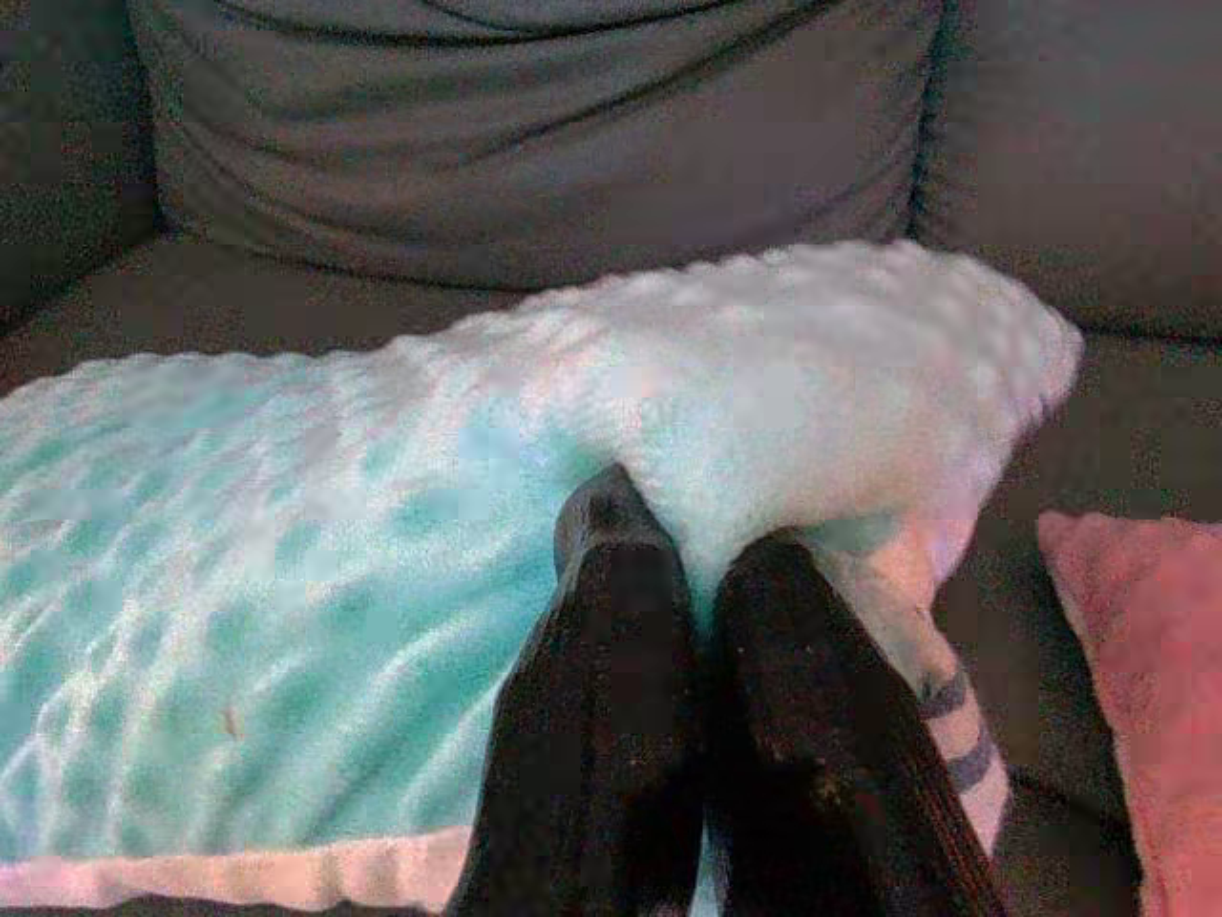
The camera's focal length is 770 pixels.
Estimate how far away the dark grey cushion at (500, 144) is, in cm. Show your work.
Actual size ~ 45.3 cm
Edges: (157, 144), (913, 144)
Apparent size = 913 - 157 = 756 px
Distance from the camera = focal length * actual size / apparent size = 770 * 45.3 / 756 = 46.1 cm
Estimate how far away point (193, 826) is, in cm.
11.6
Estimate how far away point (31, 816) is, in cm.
13.1
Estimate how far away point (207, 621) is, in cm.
12.0
